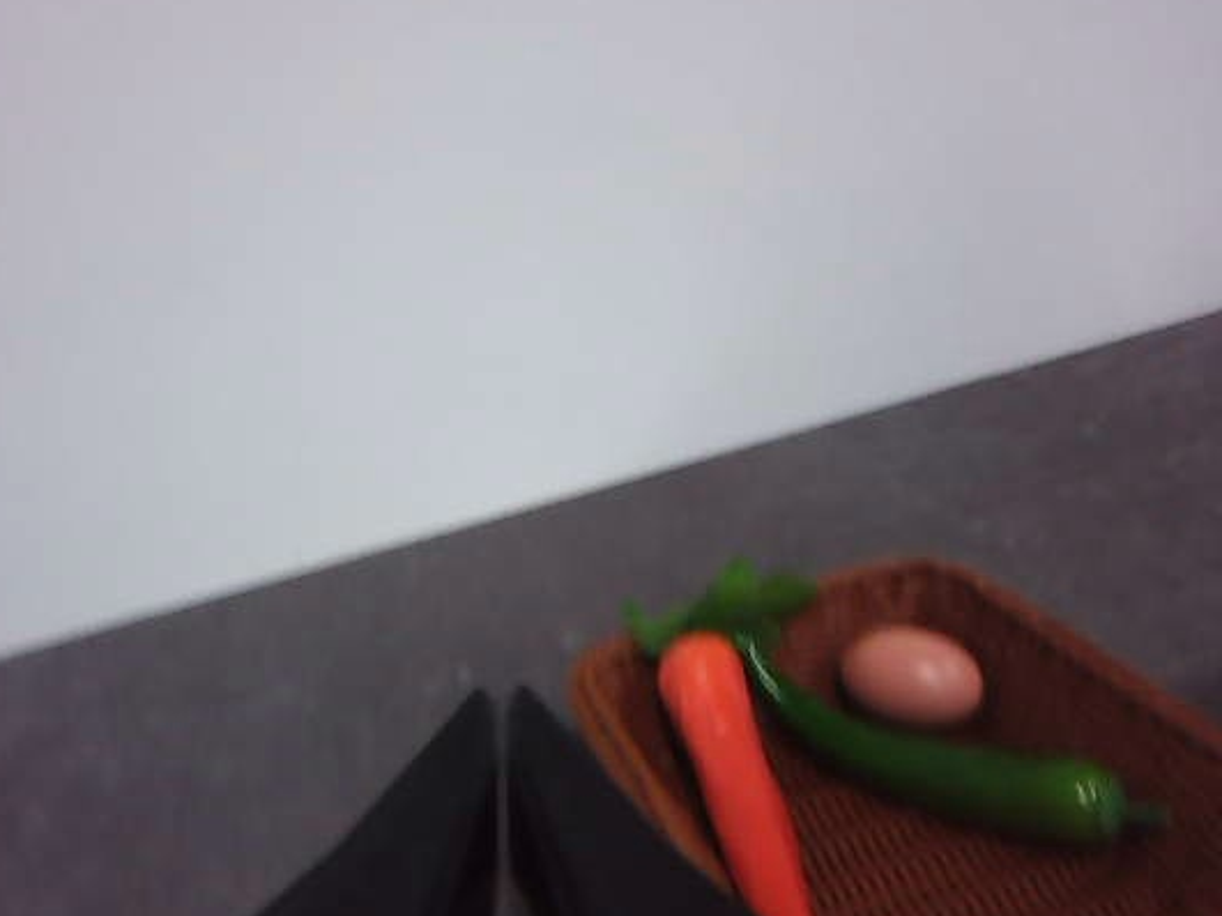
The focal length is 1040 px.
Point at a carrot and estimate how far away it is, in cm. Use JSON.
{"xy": [739, 779], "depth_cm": 40.6}
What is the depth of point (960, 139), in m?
0.778
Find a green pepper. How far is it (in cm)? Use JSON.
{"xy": [946, 769], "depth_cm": 40.4}
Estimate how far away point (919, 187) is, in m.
0.784
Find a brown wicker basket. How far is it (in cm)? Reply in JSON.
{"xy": [1039, 880], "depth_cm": 37.9}
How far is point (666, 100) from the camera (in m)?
0.720
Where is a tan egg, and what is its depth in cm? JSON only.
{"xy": [912, 677], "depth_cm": 44.8}
